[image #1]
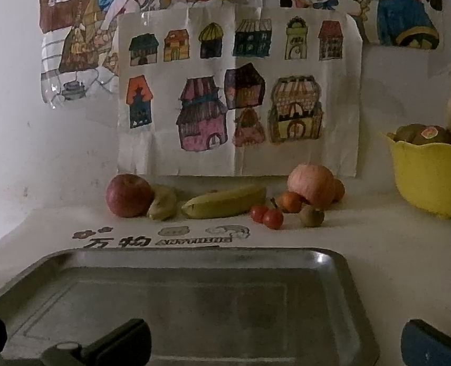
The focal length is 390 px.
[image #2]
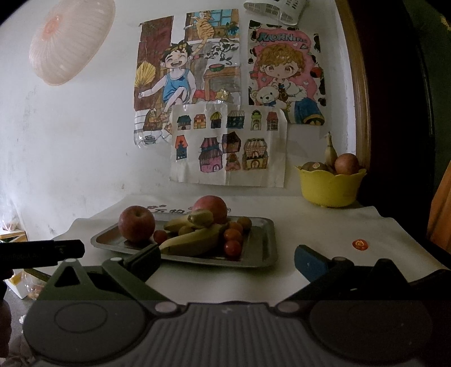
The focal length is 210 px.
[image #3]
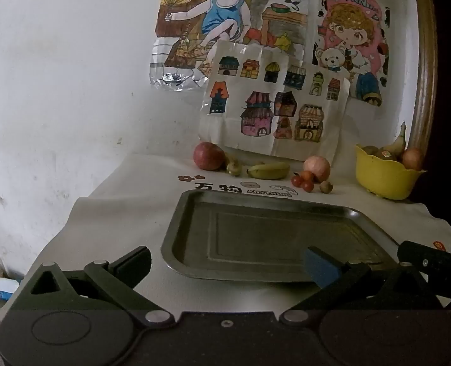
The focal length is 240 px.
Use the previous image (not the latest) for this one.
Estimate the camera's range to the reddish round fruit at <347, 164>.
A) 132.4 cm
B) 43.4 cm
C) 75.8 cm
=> B
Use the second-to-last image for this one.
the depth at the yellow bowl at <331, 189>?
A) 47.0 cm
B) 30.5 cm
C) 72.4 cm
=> A
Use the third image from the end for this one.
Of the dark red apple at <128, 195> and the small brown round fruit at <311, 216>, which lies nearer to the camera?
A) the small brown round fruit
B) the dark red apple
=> A
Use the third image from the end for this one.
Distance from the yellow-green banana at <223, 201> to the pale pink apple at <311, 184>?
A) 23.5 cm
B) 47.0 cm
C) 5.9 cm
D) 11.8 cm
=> D
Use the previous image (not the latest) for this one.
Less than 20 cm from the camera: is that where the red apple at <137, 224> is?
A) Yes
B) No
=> B
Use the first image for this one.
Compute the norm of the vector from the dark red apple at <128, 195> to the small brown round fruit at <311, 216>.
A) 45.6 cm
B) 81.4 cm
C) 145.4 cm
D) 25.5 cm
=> D
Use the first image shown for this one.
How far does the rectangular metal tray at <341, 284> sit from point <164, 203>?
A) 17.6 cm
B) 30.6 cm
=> B
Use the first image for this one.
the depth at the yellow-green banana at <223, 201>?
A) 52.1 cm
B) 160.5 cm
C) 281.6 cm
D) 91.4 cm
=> A
